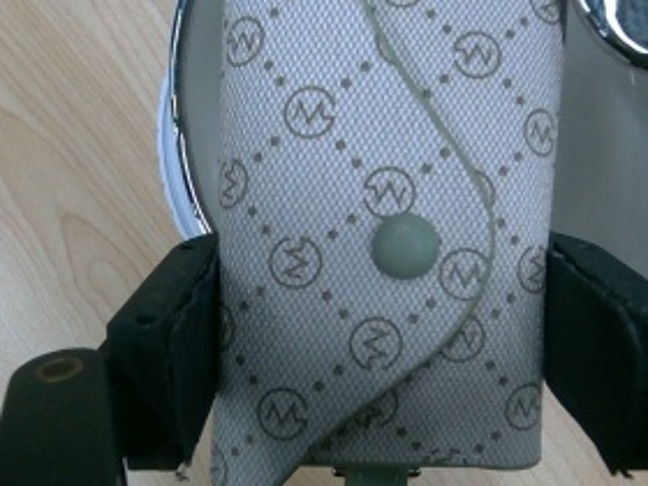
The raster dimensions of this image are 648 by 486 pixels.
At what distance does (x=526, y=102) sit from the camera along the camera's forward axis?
0.078 m

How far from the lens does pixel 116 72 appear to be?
0.193m

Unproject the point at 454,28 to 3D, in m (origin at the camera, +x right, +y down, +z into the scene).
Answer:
(0.021, -0.034, 0.077)

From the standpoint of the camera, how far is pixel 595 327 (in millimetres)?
73

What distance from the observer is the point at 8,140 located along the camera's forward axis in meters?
0.191

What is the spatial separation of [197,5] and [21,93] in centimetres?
11.2

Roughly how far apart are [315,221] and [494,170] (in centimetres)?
2.9

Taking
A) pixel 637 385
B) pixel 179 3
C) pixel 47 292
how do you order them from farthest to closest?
pixel 47 292 → pixel 179 3 → pixel 637 385

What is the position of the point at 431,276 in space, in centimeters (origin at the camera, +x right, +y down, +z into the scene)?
(1.7, 0.5, 7.8)

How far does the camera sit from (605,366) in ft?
0.233

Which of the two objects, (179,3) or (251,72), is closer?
(251,72)

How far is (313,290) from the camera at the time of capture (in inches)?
3.13

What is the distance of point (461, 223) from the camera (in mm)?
77

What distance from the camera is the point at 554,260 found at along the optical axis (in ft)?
0.269

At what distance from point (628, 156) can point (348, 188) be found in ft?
0.264

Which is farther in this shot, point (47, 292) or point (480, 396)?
point (47, 292)
